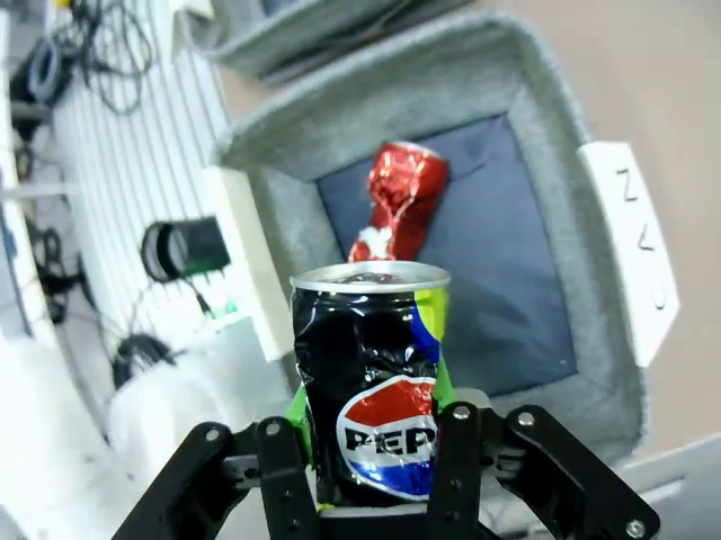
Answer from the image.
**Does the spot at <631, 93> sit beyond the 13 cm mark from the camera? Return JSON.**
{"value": true}

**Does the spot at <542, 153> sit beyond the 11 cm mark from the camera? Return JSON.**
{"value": true}

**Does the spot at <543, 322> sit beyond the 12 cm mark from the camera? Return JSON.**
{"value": true}

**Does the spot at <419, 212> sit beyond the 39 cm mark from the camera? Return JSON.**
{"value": false}

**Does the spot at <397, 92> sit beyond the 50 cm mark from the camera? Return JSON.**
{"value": false}

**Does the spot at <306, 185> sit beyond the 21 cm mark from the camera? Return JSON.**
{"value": true}

